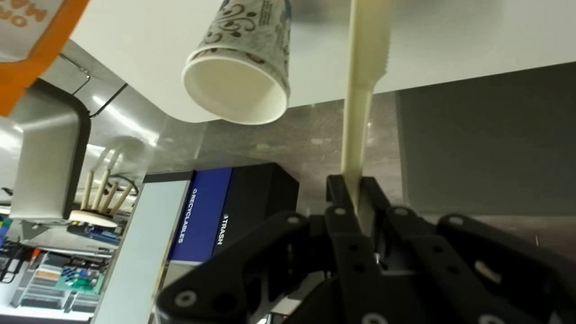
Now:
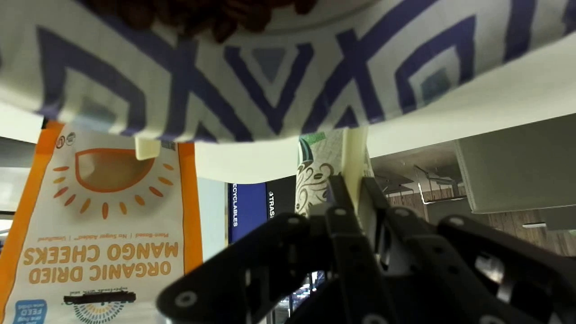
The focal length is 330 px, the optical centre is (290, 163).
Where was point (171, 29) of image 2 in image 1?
out of view
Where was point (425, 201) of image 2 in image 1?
hidden
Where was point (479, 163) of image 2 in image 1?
[418, 161]
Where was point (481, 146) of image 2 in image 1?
[423, 145]
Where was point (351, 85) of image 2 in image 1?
out of view
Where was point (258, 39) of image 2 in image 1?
out of view
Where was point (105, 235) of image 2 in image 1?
out of view
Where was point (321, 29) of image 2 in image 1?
out of view
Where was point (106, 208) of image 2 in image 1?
out of view
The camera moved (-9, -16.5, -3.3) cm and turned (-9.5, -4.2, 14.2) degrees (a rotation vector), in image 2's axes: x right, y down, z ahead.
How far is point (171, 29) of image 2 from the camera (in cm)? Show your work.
In image 1: out of view, so can't triangulate
Estimated depth ≈ 9.4 cm
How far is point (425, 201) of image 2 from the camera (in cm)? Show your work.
In image 1: hidden, so can't triangulate
Estimated depth ≈ 426.8 cm
